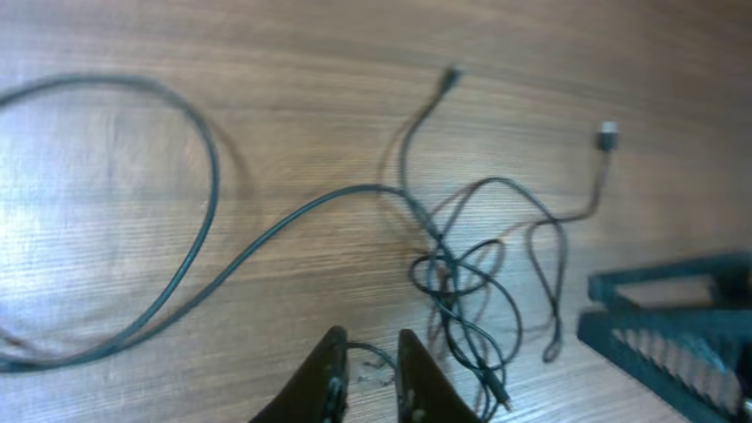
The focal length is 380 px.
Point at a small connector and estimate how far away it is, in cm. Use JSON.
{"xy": [609, 127], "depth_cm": 39.5}
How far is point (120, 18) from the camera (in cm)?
22.0
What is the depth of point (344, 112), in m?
0.275
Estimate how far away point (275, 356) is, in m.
0.252
